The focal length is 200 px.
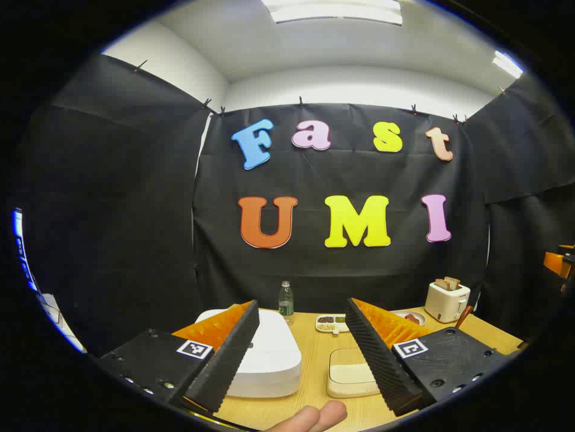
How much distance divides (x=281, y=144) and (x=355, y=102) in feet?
2.379

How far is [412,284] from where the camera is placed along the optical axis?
818 mm

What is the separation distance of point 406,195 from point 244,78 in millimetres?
2045

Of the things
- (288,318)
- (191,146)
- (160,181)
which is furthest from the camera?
(191,146)

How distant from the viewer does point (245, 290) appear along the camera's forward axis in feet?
3.398

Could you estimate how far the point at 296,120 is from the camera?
3.839 ft

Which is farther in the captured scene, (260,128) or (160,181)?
(260,128)

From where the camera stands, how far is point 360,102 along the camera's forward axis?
1159mm

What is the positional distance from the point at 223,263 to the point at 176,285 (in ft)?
1.104

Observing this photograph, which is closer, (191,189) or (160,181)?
(160,181)

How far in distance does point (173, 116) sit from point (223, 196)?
0.725m

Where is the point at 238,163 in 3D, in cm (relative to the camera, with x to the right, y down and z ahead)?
(-33.0, -38.7, 118.5)

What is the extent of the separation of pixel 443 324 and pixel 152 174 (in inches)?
62.84

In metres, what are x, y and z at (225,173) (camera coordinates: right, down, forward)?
(-0.412, -0.313, 1.188)

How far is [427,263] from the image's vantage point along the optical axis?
817 mm

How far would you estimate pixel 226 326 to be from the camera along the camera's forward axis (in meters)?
0.096

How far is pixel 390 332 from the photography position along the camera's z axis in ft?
0.249

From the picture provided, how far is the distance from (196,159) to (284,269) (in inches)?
38.98

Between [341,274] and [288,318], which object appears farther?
[341,274]

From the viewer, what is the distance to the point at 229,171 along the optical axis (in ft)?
3.892

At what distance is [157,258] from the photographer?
0.814 metres

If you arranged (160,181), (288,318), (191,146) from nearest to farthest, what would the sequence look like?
1. (288,318)
2. (160,181)
3. (191,146)

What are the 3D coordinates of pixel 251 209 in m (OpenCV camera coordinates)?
(-0.216, -0.046, 1.119)
